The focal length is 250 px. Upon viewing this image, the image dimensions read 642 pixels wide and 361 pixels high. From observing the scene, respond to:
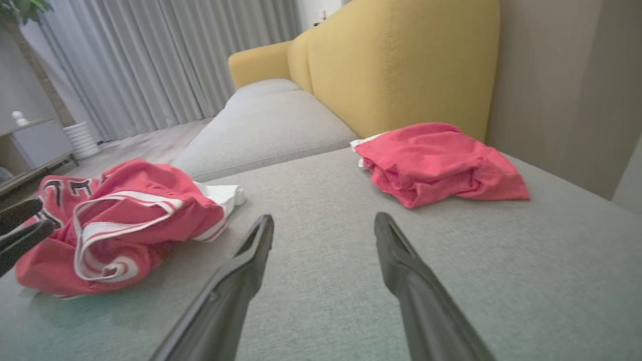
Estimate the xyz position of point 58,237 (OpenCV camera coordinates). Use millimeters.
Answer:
(-254, 55, 227)

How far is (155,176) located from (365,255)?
23.7 cm

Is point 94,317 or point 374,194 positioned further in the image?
point 374,194

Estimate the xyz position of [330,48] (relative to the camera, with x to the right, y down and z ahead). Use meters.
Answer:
(0.036, -0.492, 0.974)

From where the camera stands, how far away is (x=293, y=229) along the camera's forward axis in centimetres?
26.8

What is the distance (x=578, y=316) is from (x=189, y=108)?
12.937ft

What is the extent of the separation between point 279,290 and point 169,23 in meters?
3.86

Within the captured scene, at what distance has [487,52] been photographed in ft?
1.93

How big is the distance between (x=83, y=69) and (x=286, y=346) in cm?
430.6

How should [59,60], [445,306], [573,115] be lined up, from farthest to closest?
[59,60], [573,115], [445,306]

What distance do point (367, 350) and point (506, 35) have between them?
2.436 feet

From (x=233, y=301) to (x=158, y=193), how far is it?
0.713ft

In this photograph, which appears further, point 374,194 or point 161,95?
point 161,95

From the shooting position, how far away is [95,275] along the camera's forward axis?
0.652 feet

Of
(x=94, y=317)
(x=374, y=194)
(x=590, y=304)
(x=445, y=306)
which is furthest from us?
(x=374, y=194)

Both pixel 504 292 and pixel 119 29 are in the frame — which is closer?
pixel 504 292

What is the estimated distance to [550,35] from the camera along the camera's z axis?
19.78 inches

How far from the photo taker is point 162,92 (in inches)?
129.49

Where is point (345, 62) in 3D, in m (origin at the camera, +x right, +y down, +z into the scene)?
(0.078, -0.369, 0.814)

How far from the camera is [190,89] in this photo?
3.34m

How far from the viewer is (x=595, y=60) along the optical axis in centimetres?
44.6

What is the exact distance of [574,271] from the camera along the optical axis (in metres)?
0.18

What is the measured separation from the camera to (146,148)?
8.349 feet
